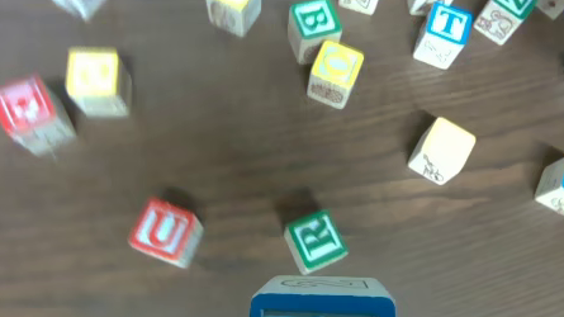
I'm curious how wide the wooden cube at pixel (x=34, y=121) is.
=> 3.4 centimetres
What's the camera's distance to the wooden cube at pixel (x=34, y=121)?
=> 24.6 centimetres
